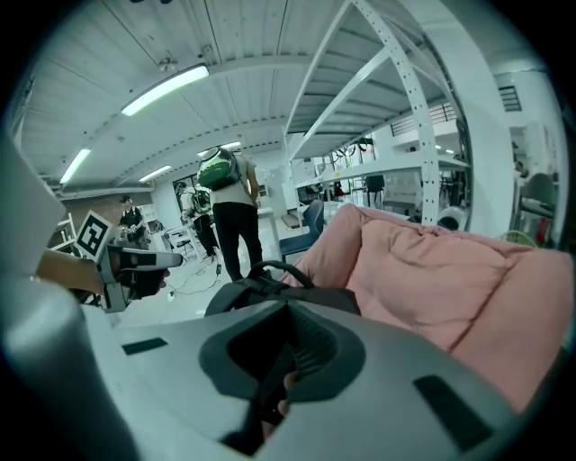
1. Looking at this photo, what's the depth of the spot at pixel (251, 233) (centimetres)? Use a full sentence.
Looking through the camera, the spot at pixel (251, 233) is about 128.4 cm away.
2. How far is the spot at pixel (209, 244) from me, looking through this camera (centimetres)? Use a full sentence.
Along the camera's viewing axis, the spot at pixel (209, 244) is 263.0 cm out.
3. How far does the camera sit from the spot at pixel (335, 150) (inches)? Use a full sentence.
Measured from the camera, the spot at pixel (335, 150) is 66.6 in away.
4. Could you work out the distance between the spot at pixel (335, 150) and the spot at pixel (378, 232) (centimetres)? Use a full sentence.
The vector from the spot at pixel (335, 150) to the spot at pixel (378, 232) has a length of 182.7 cm.
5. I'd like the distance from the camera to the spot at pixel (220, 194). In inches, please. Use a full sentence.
Seen from the camera, the spot at pixel (220, 194) lies at a depth of 43.7 in.
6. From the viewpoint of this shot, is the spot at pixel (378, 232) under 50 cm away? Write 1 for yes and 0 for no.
1
